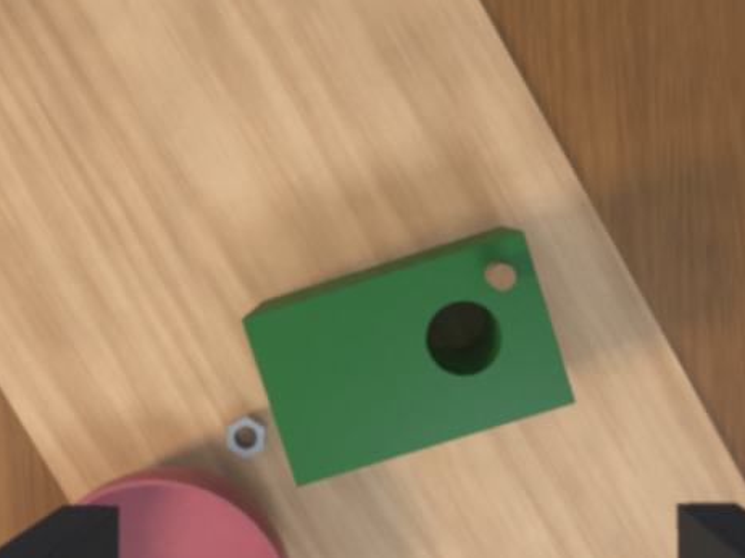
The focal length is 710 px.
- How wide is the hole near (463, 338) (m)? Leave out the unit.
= 0.035
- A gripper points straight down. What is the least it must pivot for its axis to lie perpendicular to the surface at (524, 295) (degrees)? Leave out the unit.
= 0
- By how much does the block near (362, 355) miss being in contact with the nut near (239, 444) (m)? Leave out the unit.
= 0.018
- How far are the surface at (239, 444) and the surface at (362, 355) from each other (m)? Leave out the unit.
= 0.103
